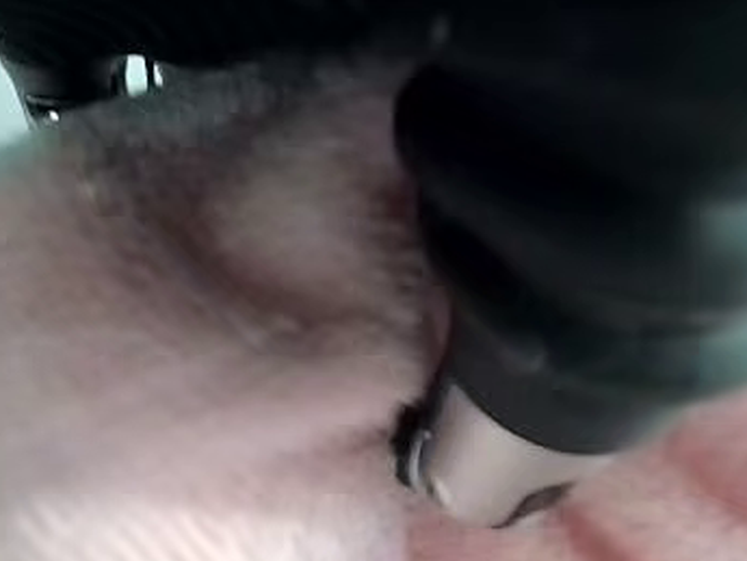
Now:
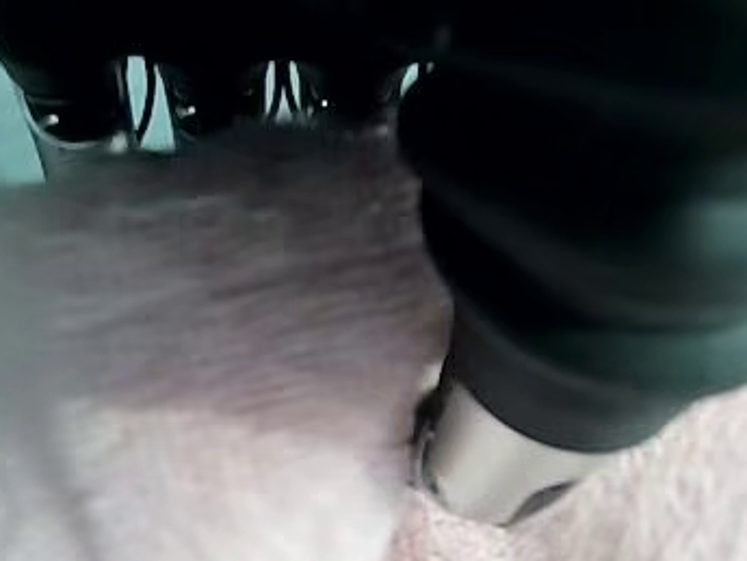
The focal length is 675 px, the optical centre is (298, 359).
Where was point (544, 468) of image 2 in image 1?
on the gripper
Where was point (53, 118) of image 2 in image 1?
on the gripper
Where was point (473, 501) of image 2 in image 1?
moved
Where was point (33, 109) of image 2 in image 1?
on the gripper
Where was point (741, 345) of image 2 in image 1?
on the gripper
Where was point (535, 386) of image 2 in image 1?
on the gripper
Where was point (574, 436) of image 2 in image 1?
on the gripper
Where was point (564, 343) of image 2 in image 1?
on the gripper
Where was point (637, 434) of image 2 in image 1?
on the gripper
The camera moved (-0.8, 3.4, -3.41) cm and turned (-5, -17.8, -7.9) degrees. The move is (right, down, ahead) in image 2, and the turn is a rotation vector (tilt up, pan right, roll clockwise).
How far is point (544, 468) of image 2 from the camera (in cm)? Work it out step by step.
Match in image 1: it moves with the camera, so can't triangulate
Estimated depth: about 8.7 cm
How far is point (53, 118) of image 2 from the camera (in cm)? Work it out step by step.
Match in image 1: it moves with the camera, so can't triangulate
Estimated depth: about 12.6 cm
